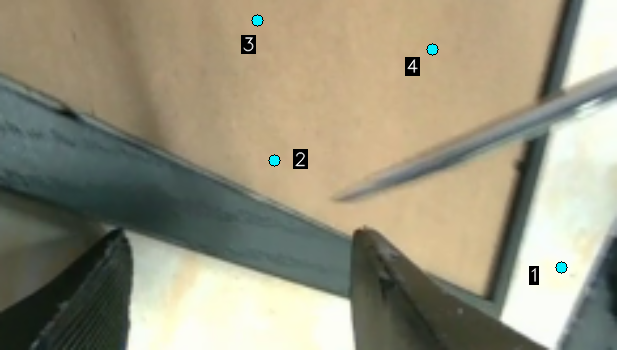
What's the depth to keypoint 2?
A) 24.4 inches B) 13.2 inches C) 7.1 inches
C)

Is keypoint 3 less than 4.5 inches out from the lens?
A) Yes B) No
B)

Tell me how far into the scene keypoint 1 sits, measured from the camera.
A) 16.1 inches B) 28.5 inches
A)

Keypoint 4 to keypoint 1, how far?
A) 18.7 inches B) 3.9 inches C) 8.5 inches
C)

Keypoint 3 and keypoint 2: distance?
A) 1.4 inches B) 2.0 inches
A)

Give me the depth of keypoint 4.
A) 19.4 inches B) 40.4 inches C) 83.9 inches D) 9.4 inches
D)

